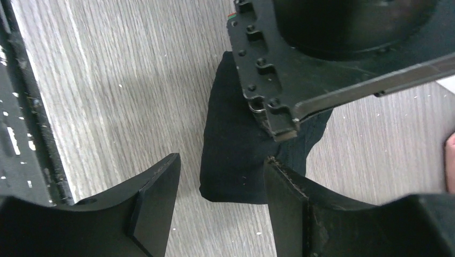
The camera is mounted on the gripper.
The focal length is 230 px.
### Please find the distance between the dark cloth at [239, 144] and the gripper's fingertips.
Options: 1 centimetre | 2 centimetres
2 centimetres

